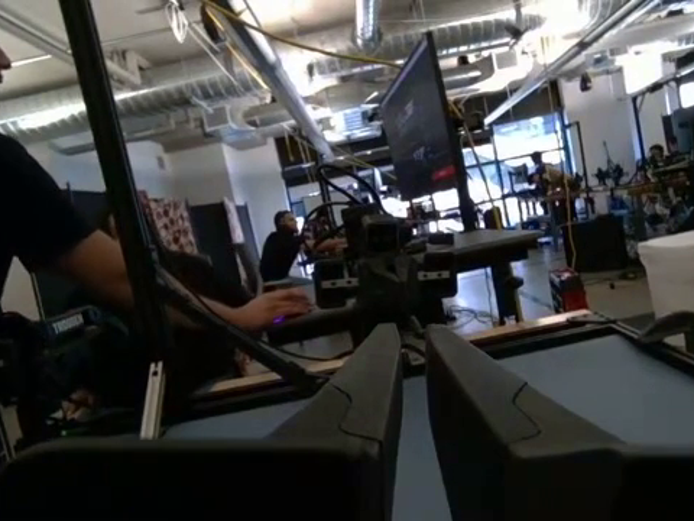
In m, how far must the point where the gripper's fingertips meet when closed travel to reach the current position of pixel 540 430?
0.049

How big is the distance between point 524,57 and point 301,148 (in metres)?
2.766

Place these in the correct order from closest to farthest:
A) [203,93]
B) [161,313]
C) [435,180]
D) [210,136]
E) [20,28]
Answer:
[161,313]
[435,180]
[20,28]
[203,93]
[210,136]

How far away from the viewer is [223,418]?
2.492 feet

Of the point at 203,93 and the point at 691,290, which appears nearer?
the point at 691,290

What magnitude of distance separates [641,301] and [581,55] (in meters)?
3.136

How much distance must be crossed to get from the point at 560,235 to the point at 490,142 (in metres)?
1.326

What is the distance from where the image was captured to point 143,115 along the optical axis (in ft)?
16.949

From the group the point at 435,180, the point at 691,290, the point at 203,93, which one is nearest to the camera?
the point at 435,180

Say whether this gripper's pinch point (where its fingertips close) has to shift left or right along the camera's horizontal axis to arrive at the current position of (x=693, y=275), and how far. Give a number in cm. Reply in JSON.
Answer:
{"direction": "right", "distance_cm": 192.5}

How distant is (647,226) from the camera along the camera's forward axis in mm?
4458

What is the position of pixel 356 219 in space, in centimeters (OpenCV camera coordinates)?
(1.4, -5.9, 67.6)

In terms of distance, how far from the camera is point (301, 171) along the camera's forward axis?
5.480 m

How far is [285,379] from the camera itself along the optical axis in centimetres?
80.3

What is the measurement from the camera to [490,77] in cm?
535.0

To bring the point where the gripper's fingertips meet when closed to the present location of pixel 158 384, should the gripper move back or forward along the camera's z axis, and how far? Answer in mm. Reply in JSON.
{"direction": "forward", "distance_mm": 651}

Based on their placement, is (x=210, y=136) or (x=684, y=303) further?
(x=210, y=136)

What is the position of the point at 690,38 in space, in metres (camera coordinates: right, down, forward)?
(3.877, -2.507, 5.097)

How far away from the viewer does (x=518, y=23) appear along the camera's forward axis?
4587 millimetres

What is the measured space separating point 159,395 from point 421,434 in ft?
1.403

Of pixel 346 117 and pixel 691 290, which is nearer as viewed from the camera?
pixel 691 290

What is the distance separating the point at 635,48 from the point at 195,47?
4779 mm

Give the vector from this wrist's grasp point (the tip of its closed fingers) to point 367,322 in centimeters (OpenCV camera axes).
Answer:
(1.8, 7.9, 64.4)

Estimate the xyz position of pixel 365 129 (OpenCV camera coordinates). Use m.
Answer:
(0.213, -1.492, 5.387)

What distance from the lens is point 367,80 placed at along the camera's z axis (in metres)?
5.249

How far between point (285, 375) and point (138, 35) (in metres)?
4.361

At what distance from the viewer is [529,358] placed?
2.367 ft
